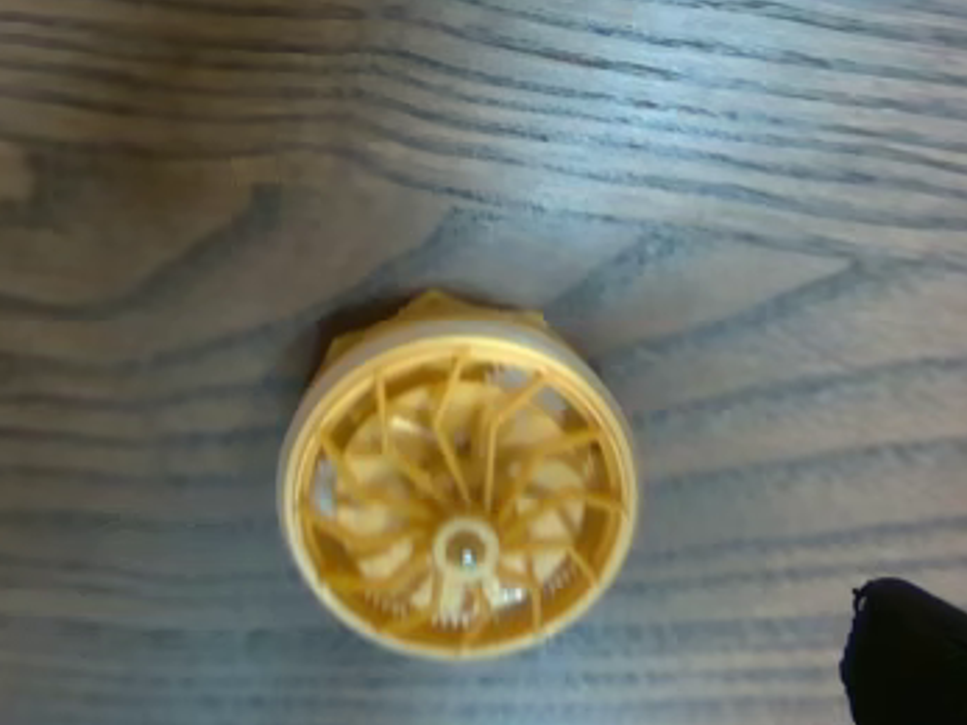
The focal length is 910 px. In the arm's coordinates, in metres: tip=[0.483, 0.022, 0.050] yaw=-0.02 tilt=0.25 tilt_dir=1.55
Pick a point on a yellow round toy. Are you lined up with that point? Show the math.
Yellow round toy: pixel (455, 464)
Where the gripper would land: (405, 488)
Error right in the image ~ 0.007 m
Error up in the image ~ 0.004 m
Image right, in the arm's axes = (cos(yaw), sin(yaw)) = (cos(-0.02), sin(-0.02)) = (1.000, -0.020)
Image up, in the arm's axes = (-sin(yaw), cos(yaw)) = (0.020, 1.000)
Move = error right * image right + error up * image up = 0.007 * (1.000, -0.020) + 0.004 * (0.020, 1.000) = (0.007, 0.004) m
Target = tip + move = (0.483, 0.022) + (0.007, 0.004) = (0.490, 0.026) m
Length of the move = sqrt(0.007**2 + 0.004**2) = 0.008 m
Lined up (within 0.02 m)? 0.008 < 0.02, so yes
